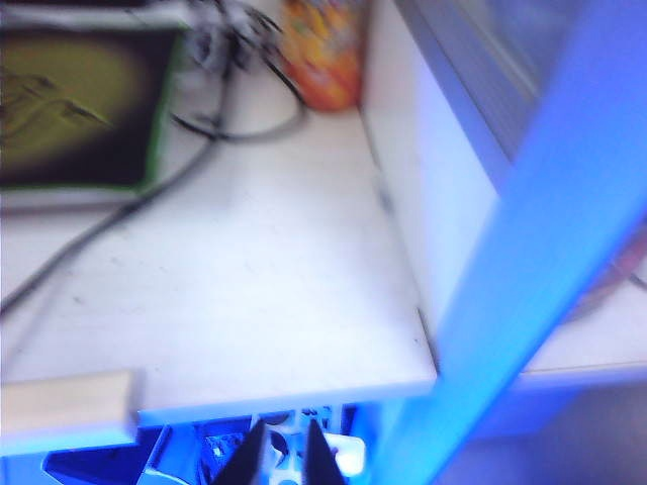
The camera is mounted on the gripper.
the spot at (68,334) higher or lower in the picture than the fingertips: higher
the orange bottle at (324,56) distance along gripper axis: 41 cm
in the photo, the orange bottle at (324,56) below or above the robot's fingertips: above
